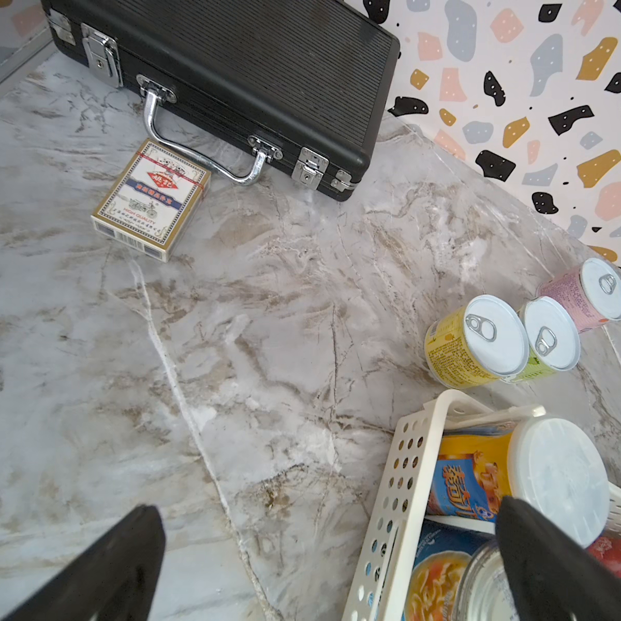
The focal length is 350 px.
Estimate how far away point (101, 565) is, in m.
0.072
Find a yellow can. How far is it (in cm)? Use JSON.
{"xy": [476, 345], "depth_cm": 31.1}
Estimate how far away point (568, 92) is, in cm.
41.6
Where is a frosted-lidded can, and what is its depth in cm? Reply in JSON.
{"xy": [590, 292], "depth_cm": 39.9}
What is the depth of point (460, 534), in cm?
22.4
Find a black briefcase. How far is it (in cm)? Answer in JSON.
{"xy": [276, 72], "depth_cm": 32.5}
